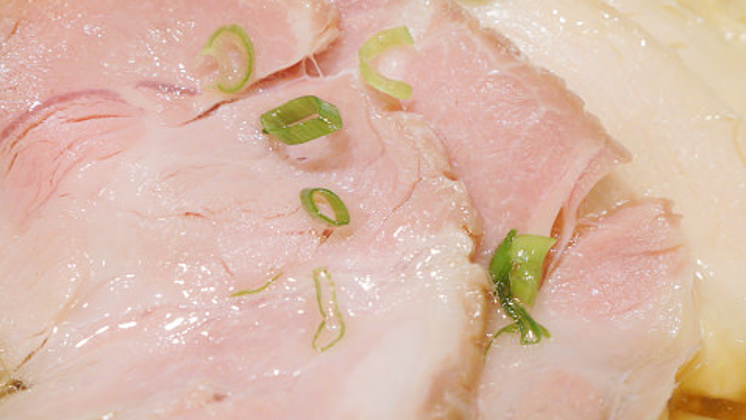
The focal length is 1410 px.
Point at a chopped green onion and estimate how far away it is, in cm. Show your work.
Position in the image: (520, 280)
Opposite edges: (515, 230), (523, 344)
Size in the image = √((523 - 515)² + (344 - 230)²) = 114 px
True size ≈ 1.2 cm
Depth = focal length × true size / size in the image = 1410 × 1.2 / 114 = 14.8 cm
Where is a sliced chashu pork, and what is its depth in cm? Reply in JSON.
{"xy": [225, 261], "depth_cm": 14.7}
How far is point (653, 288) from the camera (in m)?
0.148
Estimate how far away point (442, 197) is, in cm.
14.5
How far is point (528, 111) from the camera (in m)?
0.151
